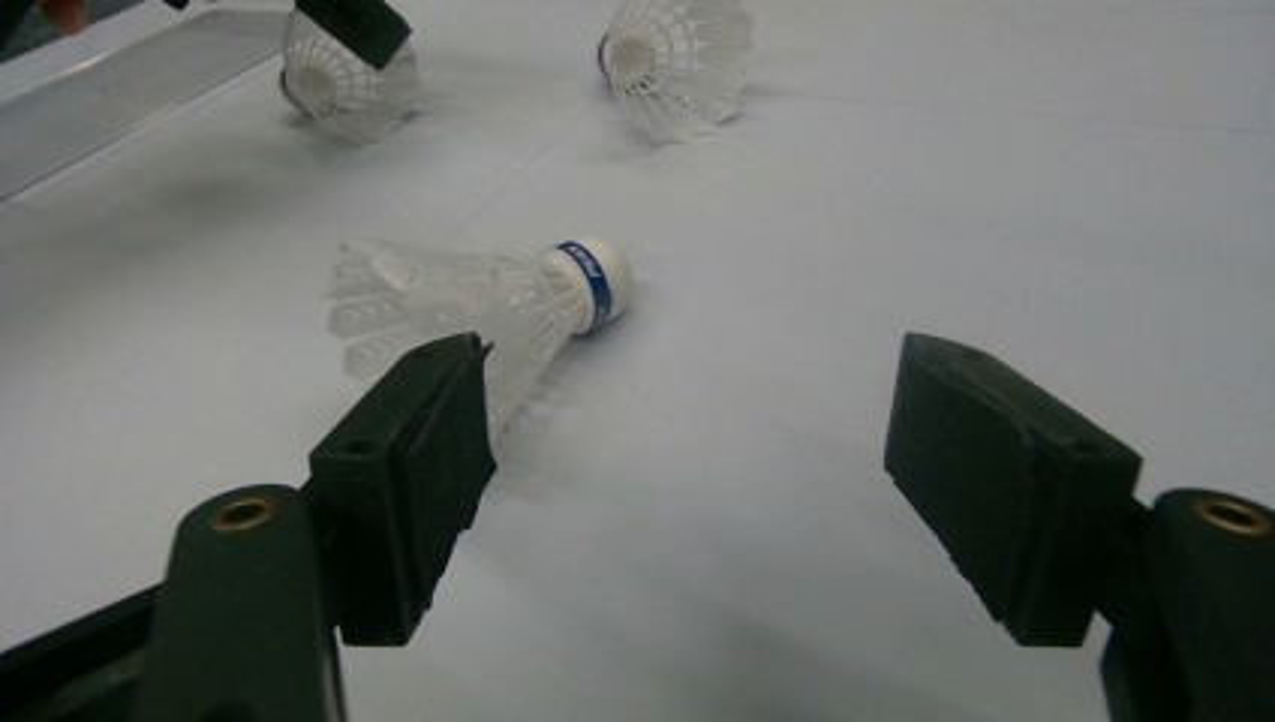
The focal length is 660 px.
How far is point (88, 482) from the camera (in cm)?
18.1
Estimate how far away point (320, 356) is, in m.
0.20
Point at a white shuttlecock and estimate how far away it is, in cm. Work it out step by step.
Position in the image: (675, 49)
Opposite edges: (605, 70), (744, 70)
Span in the image = 744 - 605 = 139 px
True span: about 6.1 cm
Distance from the camera = focal length * true span / span in the image = 660 * 6.1 / 139 = 29.0 cm
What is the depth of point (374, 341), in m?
0.17
